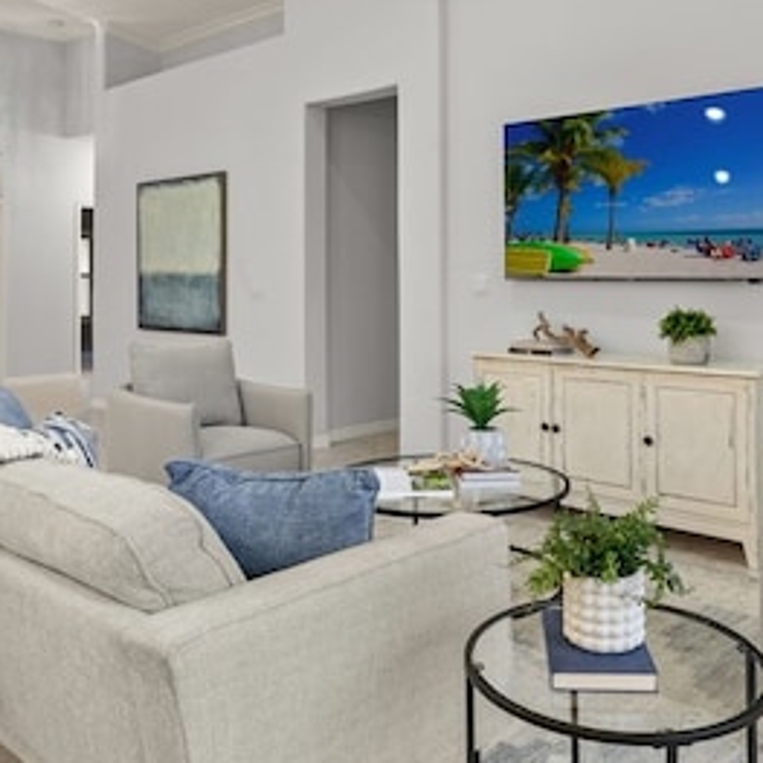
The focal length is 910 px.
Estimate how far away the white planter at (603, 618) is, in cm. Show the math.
Edges: (560, 611), (646, 611)
Physical span ≈ 15.1 cm
Apparent span = 646 − 560 = 86 px
Distance = focal length × physical span ÷ apparent span = 910 × 15.1 ÷ 86 = 159.8 cm
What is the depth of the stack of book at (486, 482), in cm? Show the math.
Edges: (458, 481), (522, 481)
Physical span ≈ 22.3 cm
Apparent span = 522 − 458 = 64 px
Distance = focal length × physical span ÷ apparent span = 910 × 22.3 ÷ 64 = 317.1 cm
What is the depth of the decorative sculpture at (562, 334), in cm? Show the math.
Edges: (535, 324), (600, 350)
Physical span ≈ 35.9 cm
Apparent span = √((600 − 535)² + (350 − 324)²) = 70 px
Distance = focal length × physical span ÷ apparent span = 910 × 35.9 ÷ 70 = 466.7 cm
